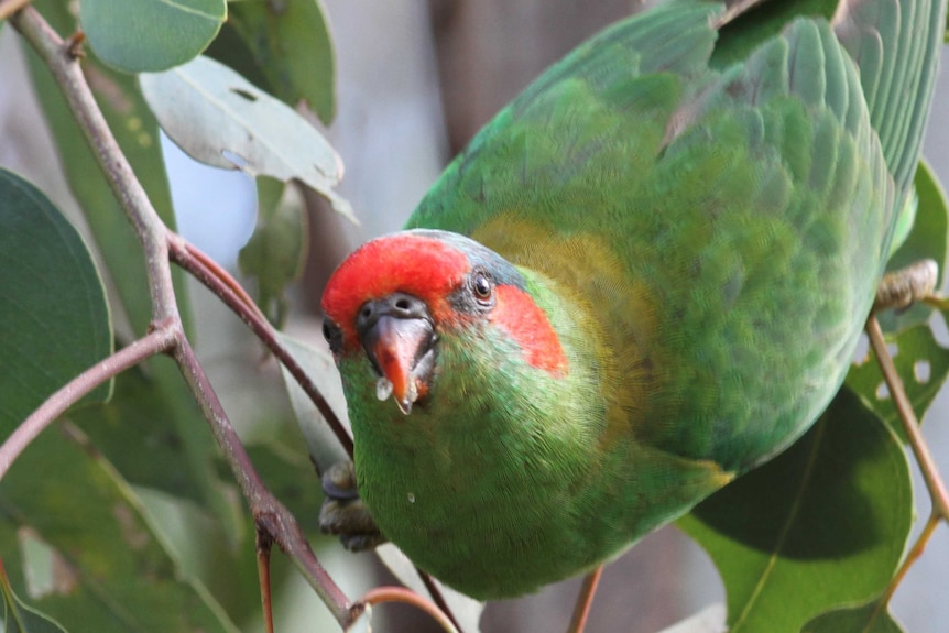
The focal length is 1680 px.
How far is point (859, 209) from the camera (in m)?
0.281
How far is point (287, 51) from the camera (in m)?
0.300
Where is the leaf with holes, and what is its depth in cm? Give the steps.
Position in the image: (241, 128)
Edges: (142, 75), (351, 209)
Span in the image = sqrt((351 - 142)^2 + (209 - 75)^2) = 248 px
Real span ≈ 3.9 cm
Depth = focal length * real span / span in the image = 1680 * 3.9 / 248 = 26.4 cm
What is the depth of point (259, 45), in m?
0.303
